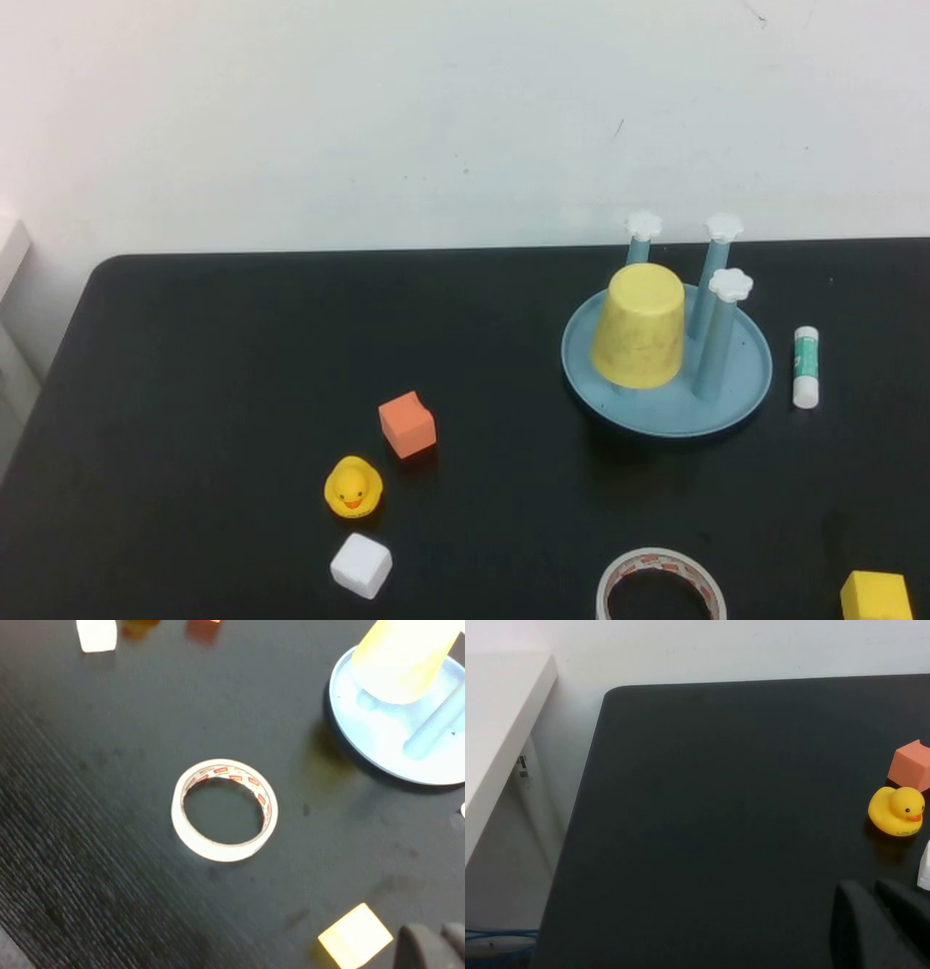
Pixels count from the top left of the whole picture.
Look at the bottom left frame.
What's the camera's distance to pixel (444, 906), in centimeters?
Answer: I'd say 50.3 centimeters.
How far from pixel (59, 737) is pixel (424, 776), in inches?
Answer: 14.1 inches
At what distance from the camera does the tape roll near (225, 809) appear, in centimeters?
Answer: Depth: 49.6 centimeters.
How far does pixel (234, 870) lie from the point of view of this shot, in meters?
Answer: Estimated at 0.463 meters.
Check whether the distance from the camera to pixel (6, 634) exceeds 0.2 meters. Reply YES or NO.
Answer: YES
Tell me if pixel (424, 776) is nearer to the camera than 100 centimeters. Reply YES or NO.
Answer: YES
